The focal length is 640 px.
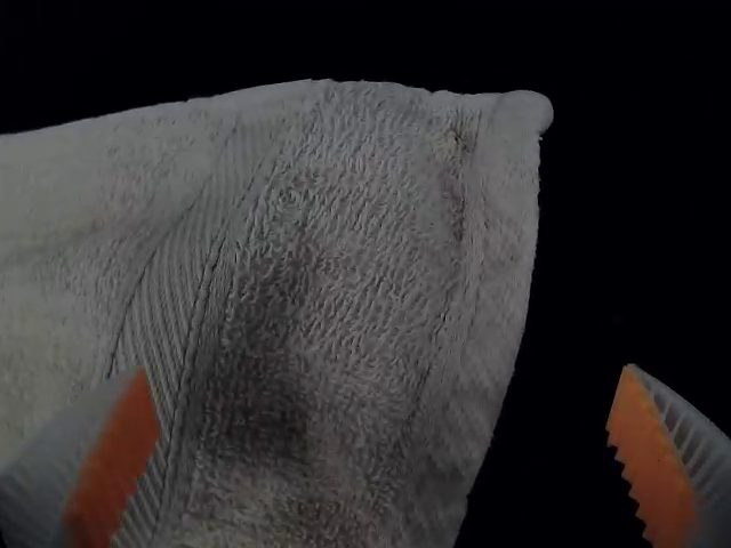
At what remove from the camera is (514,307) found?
0.429 feet

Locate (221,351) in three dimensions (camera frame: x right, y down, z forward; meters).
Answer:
(-0.034, 0.014, 0.136)

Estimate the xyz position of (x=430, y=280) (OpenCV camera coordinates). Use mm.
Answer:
(12, -1, 133)

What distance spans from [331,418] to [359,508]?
0.021 meters

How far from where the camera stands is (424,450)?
0.423 ft

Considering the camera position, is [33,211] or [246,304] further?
[33,211]

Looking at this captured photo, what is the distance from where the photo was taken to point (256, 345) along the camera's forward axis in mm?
136

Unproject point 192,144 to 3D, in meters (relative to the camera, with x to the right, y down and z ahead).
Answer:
(-0.050, -0.039, 0.164)

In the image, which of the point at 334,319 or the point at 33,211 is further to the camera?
the point at 33,211

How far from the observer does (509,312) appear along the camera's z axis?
131 mm

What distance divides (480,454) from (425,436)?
1.2 centimetres

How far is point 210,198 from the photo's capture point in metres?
0.153

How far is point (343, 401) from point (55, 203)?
116 millimetres

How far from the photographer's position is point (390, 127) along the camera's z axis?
0.469 ft

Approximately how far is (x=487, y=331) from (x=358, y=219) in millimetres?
37

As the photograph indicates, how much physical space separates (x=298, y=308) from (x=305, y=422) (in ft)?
0.081

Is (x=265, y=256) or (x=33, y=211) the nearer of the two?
(x=265, y=256)

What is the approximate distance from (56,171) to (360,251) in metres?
0.115

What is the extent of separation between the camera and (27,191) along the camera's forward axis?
18.0 cm

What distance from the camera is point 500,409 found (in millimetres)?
128

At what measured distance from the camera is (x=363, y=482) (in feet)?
0.423
